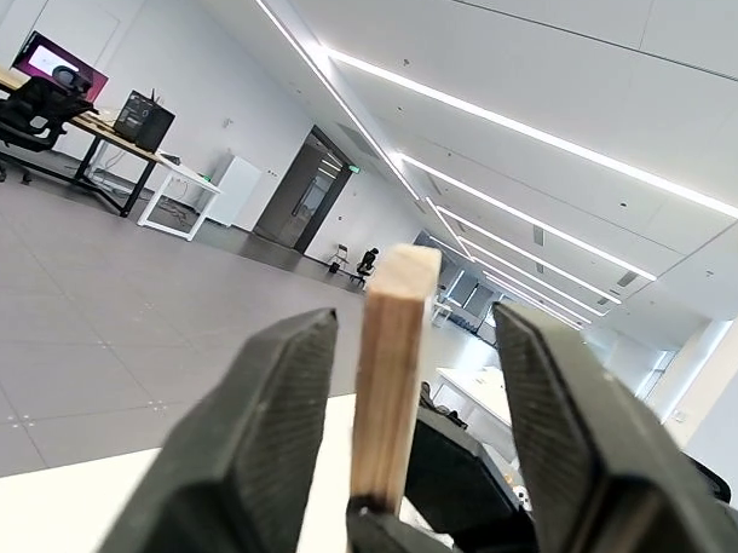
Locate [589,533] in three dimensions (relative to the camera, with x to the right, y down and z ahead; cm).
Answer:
(3.3, 3.9, 5.1)

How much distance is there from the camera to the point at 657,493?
4.4cm

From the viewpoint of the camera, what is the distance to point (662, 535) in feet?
0.141

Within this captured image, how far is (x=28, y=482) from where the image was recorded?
40.2 centimetres

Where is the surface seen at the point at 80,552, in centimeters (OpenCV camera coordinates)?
(-28.4, 27.2, 36.4)

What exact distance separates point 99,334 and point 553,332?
217.8 centimetres

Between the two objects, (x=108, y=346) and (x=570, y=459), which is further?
(x=108, y=346)

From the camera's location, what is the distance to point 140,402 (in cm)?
154.5

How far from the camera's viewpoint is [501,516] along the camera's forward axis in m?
0.145

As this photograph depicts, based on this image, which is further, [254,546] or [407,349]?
[407,349]

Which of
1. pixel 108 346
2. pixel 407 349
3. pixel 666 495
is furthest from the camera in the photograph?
pixel 108 346

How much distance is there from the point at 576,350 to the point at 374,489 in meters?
0.070

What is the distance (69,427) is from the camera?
1.275 metres

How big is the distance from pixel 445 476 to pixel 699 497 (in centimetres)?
12.0

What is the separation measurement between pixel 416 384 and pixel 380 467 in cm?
2.7

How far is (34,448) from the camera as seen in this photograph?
1147 mm

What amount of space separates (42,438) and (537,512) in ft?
5.250

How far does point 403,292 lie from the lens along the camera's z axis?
3.46 inches

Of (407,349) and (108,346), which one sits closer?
(407,349)

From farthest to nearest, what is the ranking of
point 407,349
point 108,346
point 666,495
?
point 108,346
point 407,349
point 666,495

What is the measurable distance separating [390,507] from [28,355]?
6.204 ft

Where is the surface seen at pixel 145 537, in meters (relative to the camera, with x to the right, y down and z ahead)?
(-0.027, 0.031, 0.044)

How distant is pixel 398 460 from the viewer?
98 millimetres
